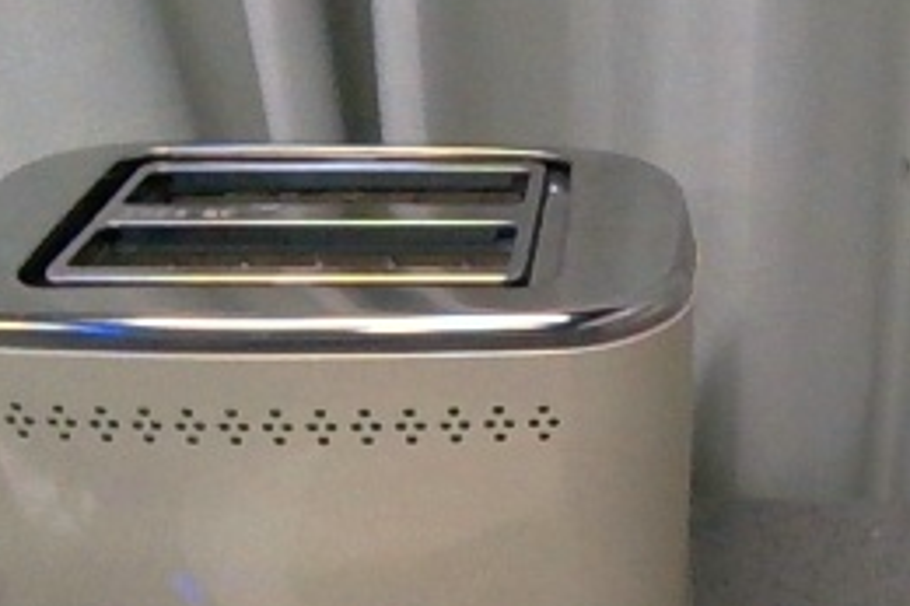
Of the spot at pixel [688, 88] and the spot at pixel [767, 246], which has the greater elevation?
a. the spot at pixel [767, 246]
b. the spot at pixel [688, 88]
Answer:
b
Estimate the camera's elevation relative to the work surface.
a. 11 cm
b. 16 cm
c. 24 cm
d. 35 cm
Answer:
d
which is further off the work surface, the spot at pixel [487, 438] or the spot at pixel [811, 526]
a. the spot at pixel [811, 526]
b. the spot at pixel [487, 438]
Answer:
b
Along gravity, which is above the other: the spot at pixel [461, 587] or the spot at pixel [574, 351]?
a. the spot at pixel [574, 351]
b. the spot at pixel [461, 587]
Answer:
a
